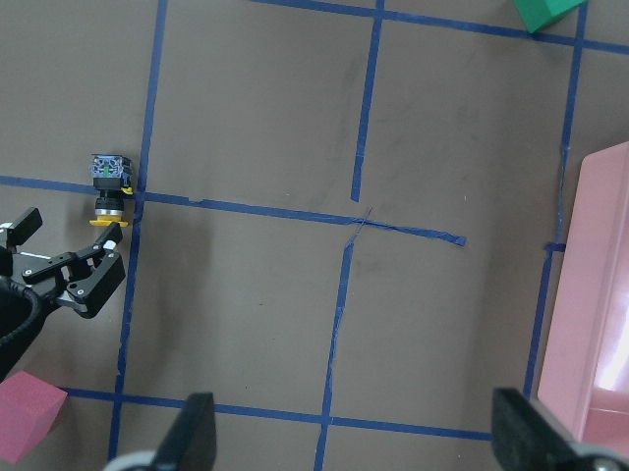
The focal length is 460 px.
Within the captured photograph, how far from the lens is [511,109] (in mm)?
522

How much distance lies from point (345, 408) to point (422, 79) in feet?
1.283

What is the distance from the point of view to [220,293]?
0.525 m

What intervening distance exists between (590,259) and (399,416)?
0.900 feet

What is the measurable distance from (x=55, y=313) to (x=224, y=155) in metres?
0.266

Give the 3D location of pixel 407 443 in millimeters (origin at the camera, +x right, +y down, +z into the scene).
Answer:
(109, 245, 542)

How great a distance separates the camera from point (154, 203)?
1.697 ft

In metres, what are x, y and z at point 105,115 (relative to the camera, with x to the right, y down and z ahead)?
(-0.235, -0.137, 0.510)

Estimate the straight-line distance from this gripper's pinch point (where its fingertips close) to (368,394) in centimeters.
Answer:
40.1

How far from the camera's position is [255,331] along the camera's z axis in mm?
529

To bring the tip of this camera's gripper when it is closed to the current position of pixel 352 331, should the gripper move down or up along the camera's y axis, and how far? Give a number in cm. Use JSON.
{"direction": "down", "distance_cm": 5.2}

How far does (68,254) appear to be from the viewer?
0.391m

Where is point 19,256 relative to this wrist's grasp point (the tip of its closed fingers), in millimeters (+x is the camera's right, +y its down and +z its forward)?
(-259, -42, 218)

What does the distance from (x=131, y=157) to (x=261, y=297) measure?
0.217 meters

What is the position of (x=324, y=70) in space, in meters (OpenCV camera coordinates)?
(0.010, -0.188, 0.513)

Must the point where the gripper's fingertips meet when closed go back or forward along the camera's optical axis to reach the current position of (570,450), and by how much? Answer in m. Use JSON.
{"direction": "back", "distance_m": 0.050}

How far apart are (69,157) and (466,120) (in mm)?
451

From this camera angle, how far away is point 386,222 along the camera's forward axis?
1.725ft

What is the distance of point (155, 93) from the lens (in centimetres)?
51.0

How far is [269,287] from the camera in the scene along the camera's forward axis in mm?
526

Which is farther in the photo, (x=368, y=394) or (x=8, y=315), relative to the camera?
(x=368, y=394)

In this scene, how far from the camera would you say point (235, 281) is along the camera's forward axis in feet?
1.721

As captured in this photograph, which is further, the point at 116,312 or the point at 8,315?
the point at 116,312

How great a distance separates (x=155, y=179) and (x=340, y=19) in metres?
0.275
